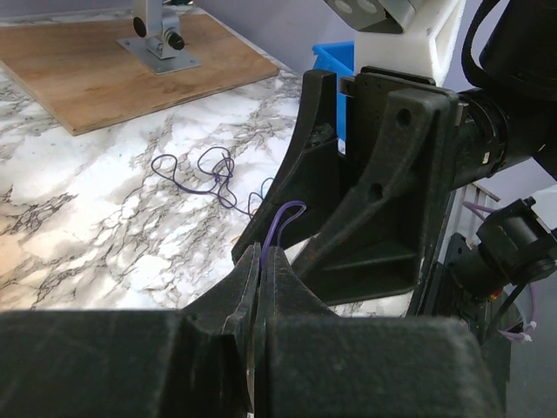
I want to know how far pixel (480, 83) is from pixel (104, 141). Use metres. Tell me briefly. In the real scene, pixel (480, 83) and pixel (104, 141) are separated by 0.406 m, point to point.
I want to know how far pixel (181, 357) is from pixel (300, 331). Use metres. Tell me briefly. In the real scene, pixel (181, 357) and pixel (300, 331) are separated by 0.013 m, point to point.
I want to know how far pixel (128, 134) is from pixel (216, 129). Use metres. Tell me briefly. In the real scene, pixel (128, 134) and pixel (216, 129) are separated by 0.129 m, point to point.
Which is at less depth: pixel (216, 129) or pixel (104, 141)? Tell me briefly. Of pixel (216, 129) and pixel (104, 141), the one in front from the camera's view is pixel (104, 141).
